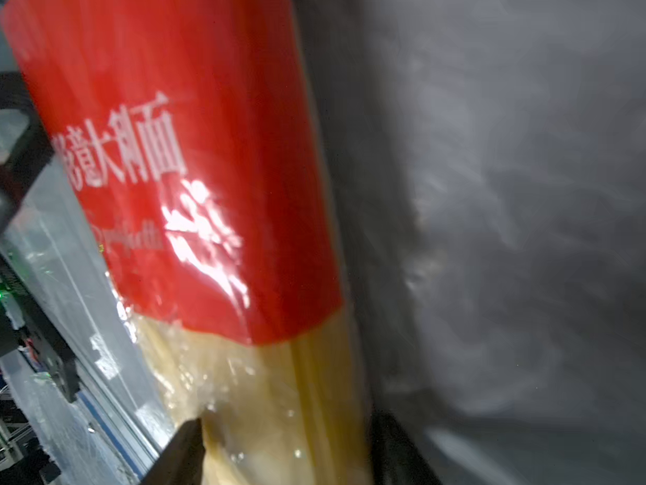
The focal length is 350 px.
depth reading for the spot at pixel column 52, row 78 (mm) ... 68
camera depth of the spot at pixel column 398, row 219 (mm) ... 75
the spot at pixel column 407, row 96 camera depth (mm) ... 65
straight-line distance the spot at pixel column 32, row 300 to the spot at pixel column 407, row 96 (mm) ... 368
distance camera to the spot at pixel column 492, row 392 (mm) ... 78
